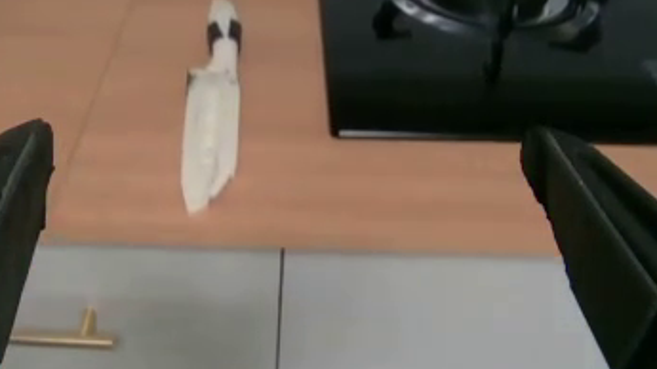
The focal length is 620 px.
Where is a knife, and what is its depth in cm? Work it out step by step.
Pixel: (210, 111)
Edges: (185, 105), (238, 107)
Size in pixels = sqrt((238 - 185)^2 + (107 - 105)^2) = 53 px
Physical size: about 4.2 cm
Depth = focal length * physical size / size in pixels = 620 * 4.2 / 53 = 49.1 cm
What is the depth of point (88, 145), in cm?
47.3
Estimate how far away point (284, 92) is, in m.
0.522
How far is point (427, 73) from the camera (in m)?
0.536
